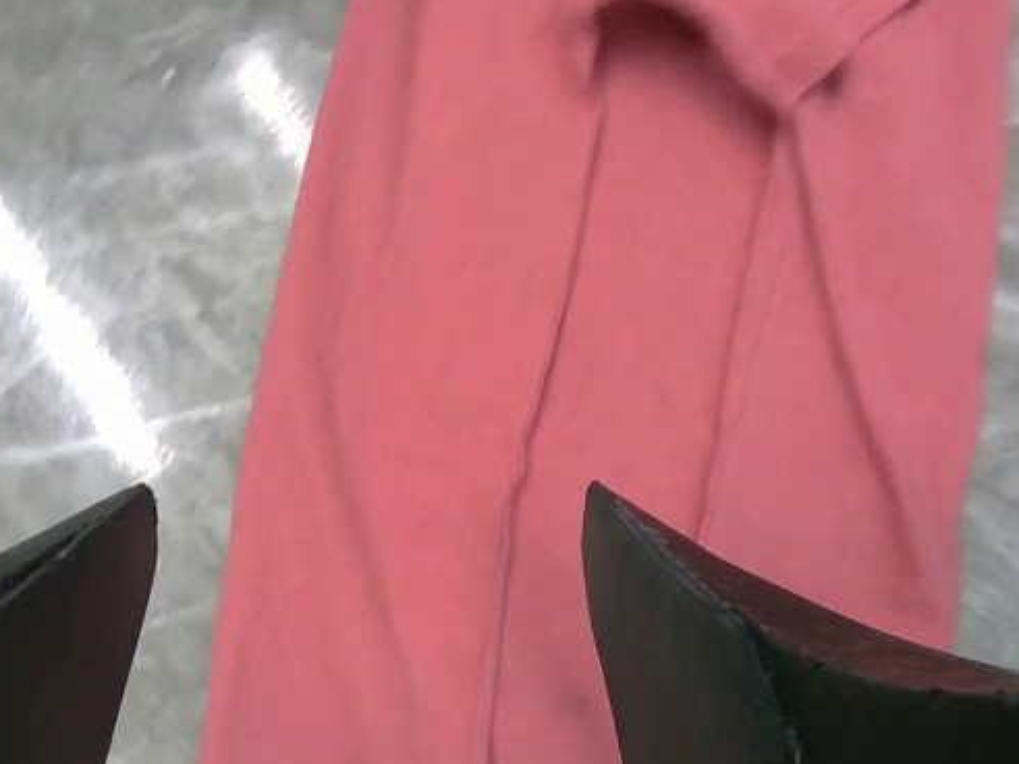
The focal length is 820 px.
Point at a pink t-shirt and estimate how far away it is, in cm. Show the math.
Pixel: (544, 432)
Opposite edges: (261, 369), (970, 458)
Size in pixels = sqrt((970 - 261)^2 + (458 - 369)^2) = 715 px
Real size ≈ 28.1 cm
Distance from the camera = focal length * real size / size in pixels = 820 * 28.1 / 715 = 32.2 cm
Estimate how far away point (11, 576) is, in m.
0.100
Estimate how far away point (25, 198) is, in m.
0.336
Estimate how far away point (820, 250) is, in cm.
32.1
